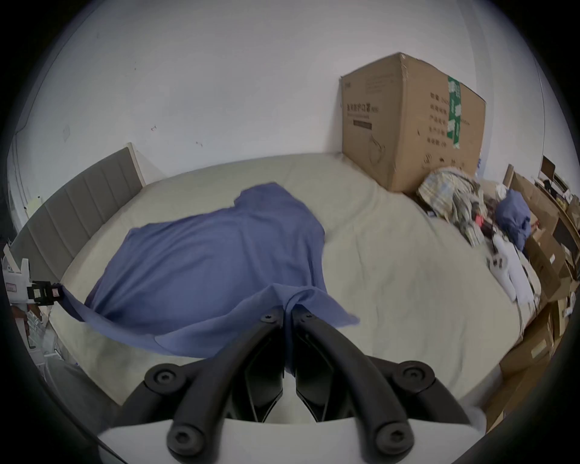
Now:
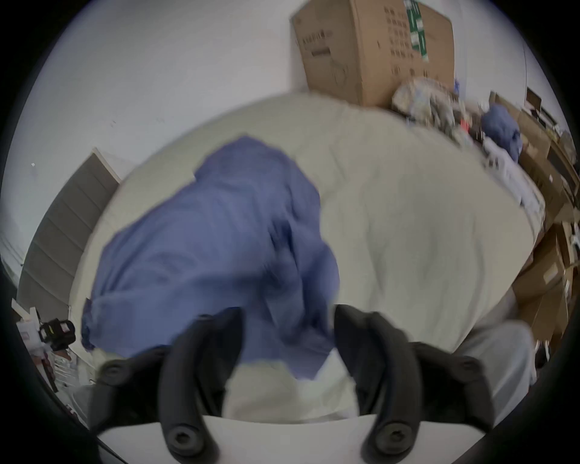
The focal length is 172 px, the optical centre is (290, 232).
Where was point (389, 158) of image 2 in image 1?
[404, 261]
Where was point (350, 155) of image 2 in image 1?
[371, 253]
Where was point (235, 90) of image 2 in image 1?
[274, 139]
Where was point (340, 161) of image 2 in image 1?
[361, 260]
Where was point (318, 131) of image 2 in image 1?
[346, 217]
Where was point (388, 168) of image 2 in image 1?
[401, 274]
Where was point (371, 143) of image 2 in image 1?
[392, 242]
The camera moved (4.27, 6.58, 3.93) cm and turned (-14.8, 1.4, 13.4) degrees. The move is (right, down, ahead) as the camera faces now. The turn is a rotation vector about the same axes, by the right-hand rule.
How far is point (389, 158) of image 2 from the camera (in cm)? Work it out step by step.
Same point in image 1: (404, 261)
Lens distortion: too large to triangulate
Estimated depth ≈ 27.0 cm
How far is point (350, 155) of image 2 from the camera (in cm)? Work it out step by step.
Same point in image 1: (371, 253)
Lens distortion: too large to triangulate
Estimated depth ≈ 29.1 cm
